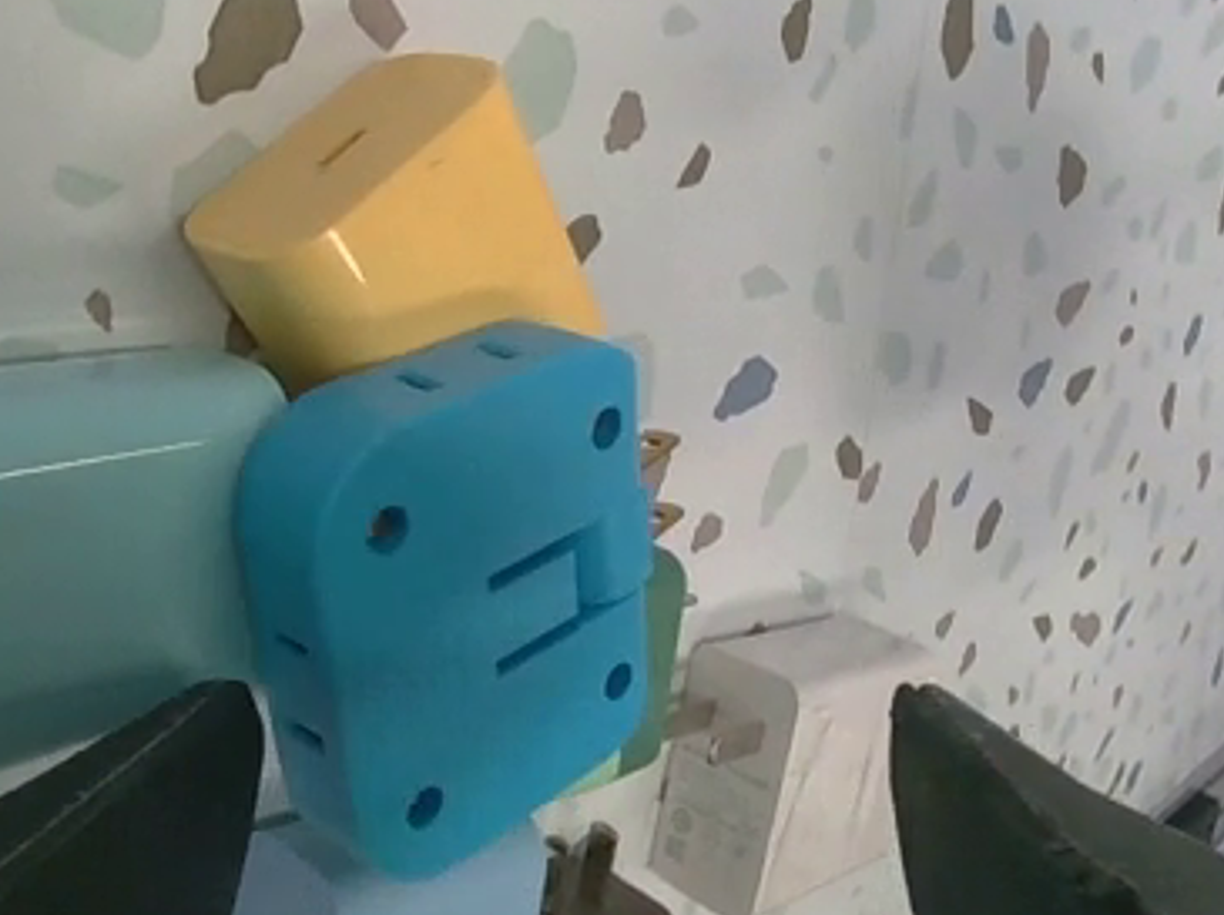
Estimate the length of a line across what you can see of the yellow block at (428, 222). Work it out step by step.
Actual size ≈ 4.3 cm
Endpoints: (230, 303), (540, 177)
Size in pixels = √((540 - 230)² + (303 - 177)²) = 335 px
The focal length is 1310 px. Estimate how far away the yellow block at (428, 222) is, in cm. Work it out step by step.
Distance from the camera = focal length × actual size / size in pixels = 1310 × 4.3 / 335 = 16.8 cm
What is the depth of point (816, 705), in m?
0.26
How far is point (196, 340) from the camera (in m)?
0.17
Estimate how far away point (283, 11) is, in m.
0.17
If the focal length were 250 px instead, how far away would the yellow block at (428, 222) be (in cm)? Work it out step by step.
Distance from the camera = focal length × actual size / size in pixels = 250 × 4.3 / 335 = 3.2 cm
